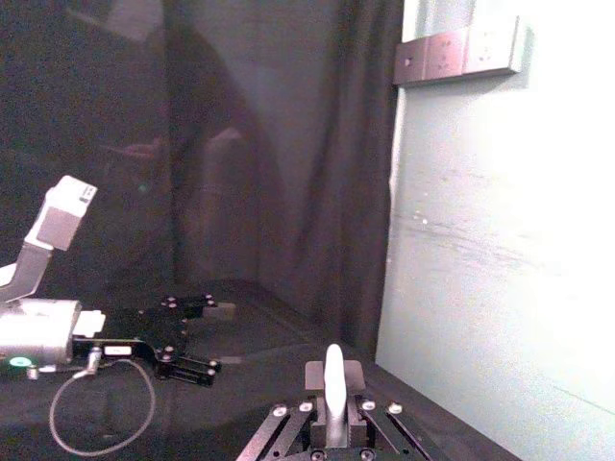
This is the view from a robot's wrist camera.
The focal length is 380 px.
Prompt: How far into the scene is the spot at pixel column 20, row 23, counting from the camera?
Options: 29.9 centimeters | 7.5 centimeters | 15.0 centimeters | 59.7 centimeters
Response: 59.7 centimeters

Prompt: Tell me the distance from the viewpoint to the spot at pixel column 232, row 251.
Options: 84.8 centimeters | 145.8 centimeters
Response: 84.8 centimeters

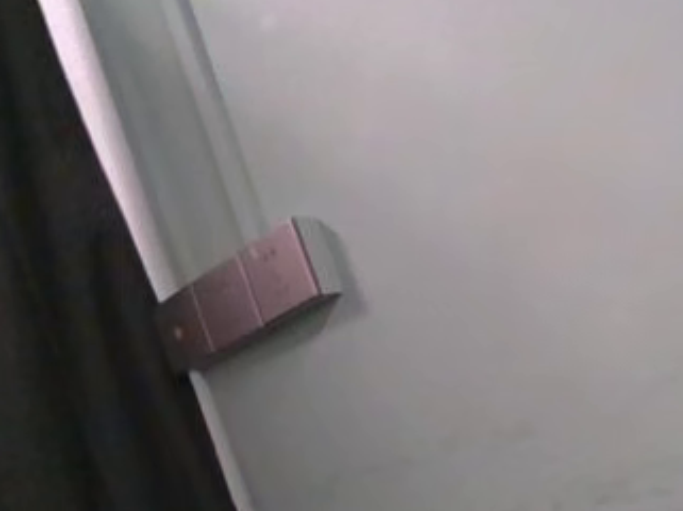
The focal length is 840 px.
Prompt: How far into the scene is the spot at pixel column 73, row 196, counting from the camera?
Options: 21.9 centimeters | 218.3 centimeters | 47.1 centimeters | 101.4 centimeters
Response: 101.4 centimeters

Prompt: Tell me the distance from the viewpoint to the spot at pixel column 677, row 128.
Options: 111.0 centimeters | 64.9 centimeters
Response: 64.9 centimeters

